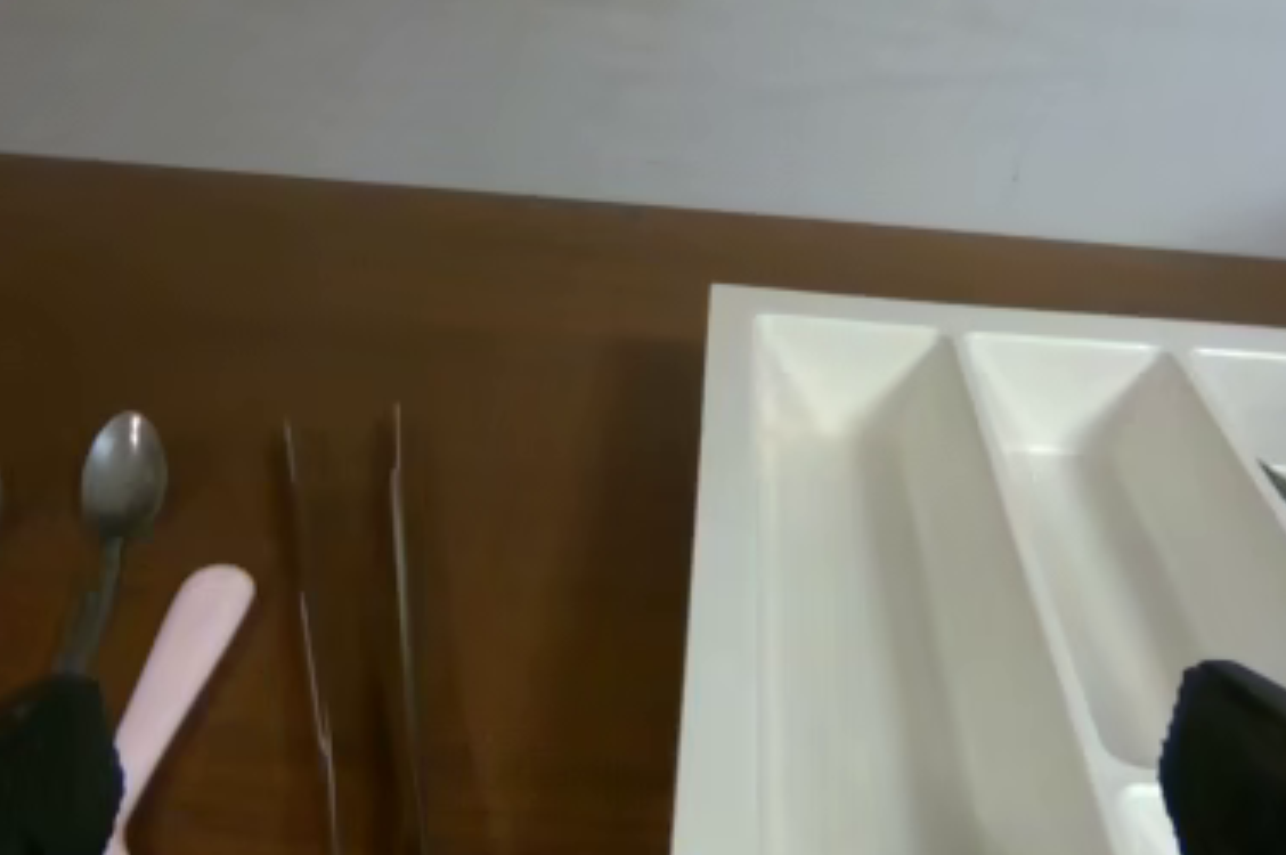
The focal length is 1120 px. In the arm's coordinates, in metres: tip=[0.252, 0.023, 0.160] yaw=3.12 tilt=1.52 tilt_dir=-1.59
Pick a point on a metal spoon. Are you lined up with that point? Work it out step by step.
Metal spoon: pixel (124, 463)
Where the gripper would land if lowered vertically: below the picture
Offset right in the picture: about -0.169 m
Offset up in the picture: about 0.236 m
Picture right, in the arm's axes = (cos(yaw), sin(yaw)) = (cos(3.12), sin(3.12)) = (-1.000, 0.022)
Picture up, in the arm's axes = (-sin(yaw), cos(yaw)) = (-0.022, -1.000)
Move = offset right * picture right + offset up * picture up = -0.169 * (-1.000, 0.022) + 0.236 * (-0.022, -1.000) = (0.164, -0.240) m
Goal = tip + move = (0.252, 0.023) + (0.164, -0.240) = (0.416, -0.217) m
Length of the move = sqrt(0.164^2 + (-0.240)^2) = 0.291 m
Lined up (within 0.02 m)? 0.291 >= 0.02, so no
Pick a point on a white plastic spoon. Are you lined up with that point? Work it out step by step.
White plastic spoon: pixel (210, 607)
Where the gripper would land if lowered vertically: below the picture
Offset right in the picture: about -0.124 m
Offset up in the picture: about 0.184 m
Picture right, in the arm's axes = (cos(yaw), sin(yaw)) = (cos(3.12), sin(3.12)) = (-1.000, 0.022)
Picture up, in the arm's axes = (-sin(yaw), cos(yaw)) = (-0.022, -1.000)
Move = offset right * picture right + offset up * picture up = -0.124 * (-1.000, 0.022) + 0.184 * (-0.022, -1.000) = (0.120, -0.187) m
Goal = tip + move = (0.252, 0.023) + (0.120, -0.187) = (0.372, -0.164) m
Length of the move = sqrt(0.120^2 + (-0.187)^2) = 0.222 m
Lined up (within 0.02 m)? 0.222 >= 0.02, so no
